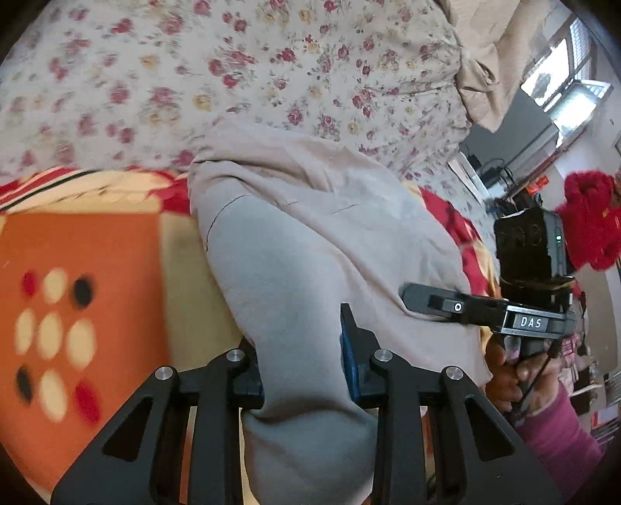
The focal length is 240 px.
I'd like the distance from the camera to pixel (437, 197).
18.2 inches.
How far do you reckon pixel (204, 112) is from pixel (437, 197)?
18.7 inches.
Estimate the distance from the camera to pixel (204, 112).
9.8 inches.
Estimate the distance from the camera to pixel (472, 282).
13.9 inches.
Measure the straight-line distance from pixel (294, 389) to pixel (414, 107).
23.1 inches.
What's the distance to pixel (258, 81) from the camera position?
10.5 inches.
